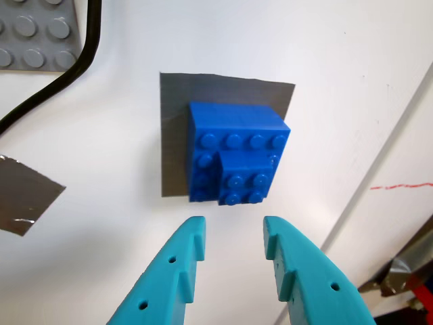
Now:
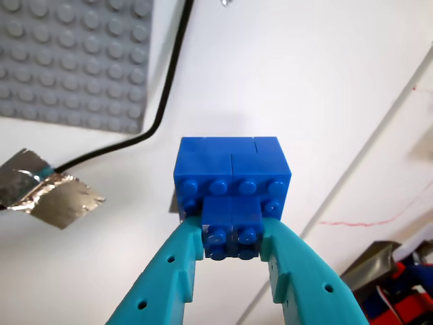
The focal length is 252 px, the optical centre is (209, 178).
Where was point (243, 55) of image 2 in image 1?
out of view
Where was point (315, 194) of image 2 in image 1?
[366, 145]
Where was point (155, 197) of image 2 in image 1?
[138, 176]
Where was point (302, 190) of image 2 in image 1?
[347, 141]
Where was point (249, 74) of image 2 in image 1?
out of view
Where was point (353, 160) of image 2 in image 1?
[419, 84]
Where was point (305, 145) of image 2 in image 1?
[348, 65]
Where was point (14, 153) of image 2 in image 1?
out of view
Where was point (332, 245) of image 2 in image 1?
[389, 215]
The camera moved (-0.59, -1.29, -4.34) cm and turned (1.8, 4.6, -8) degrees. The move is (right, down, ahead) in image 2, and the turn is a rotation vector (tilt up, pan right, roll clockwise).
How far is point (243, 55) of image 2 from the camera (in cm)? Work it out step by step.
Match in image 1: out of view, so can't triangulate
Depth: about 10.6 cm
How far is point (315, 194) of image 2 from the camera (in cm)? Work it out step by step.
Match in image 1: (366, 145)
Lens distortion: small
Corrected for the turn = (366, 145) rotated by (-1.8, -4.6, 8) degrees = (341, 174)
Disparity in x = 341 - 315 = 26 px
Pixels from centre = 341 - 209 = 132 px
Depth = (focal length * move right - pixels from centre * move ahead) / disparity = (252 * (-0.59) - 132 * (-4.34)) / 26 = (-148.68 - (-572.88)) / 26 = 424.2 / 26 = 16.3 cm
